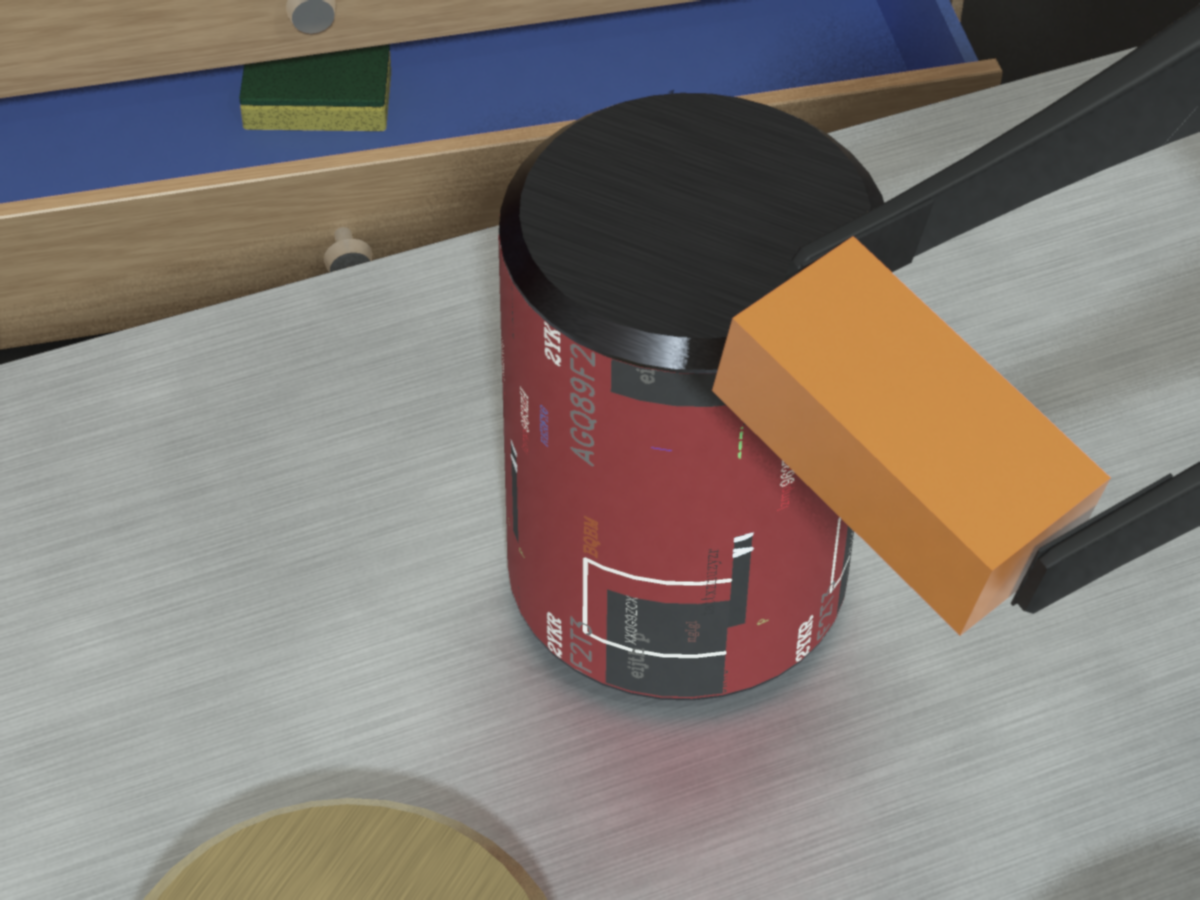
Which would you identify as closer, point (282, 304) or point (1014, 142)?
point (1014, 142)

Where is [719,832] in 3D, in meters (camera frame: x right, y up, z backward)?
(0.024, -0.077, -0.538)

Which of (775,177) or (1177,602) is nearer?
(775,177)

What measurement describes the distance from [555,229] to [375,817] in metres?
0.115

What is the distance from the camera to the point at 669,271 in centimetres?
48.7

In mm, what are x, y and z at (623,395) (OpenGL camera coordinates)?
(4, 10, -486)

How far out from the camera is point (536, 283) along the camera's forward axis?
0.487m

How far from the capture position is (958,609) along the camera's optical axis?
0.386 metres

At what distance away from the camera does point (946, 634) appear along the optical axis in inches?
22.47

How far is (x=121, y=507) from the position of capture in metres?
0.592

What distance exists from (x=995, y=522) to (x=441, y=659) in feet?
0.691

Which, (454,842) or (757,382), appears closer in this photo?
(757,382)

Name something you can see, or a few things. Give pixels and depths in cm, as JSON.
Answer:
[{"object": "block", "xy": [905, 432], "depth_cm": 38.5}]

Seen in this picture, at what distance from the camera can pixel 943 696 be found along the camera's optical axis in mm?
560

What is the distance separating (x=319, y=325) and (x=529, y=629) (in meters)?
0.103

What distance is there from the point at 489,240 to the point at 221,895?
8.40 inches

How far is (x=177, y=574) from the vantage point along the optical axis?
0.580m

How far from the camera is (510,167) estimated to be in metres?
1.508
